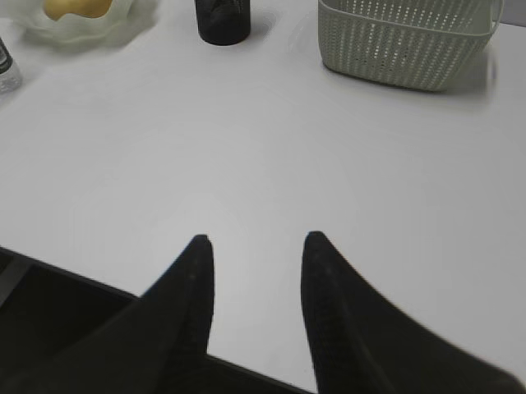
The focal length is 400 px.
The basket @ (403, 40) lies ahead of the gripper tips, along the gripper axis, by 37.5 cm.
Measured sideways from the fingers, the position of the basket @ (403, 40) is 16.7 cm to the right.
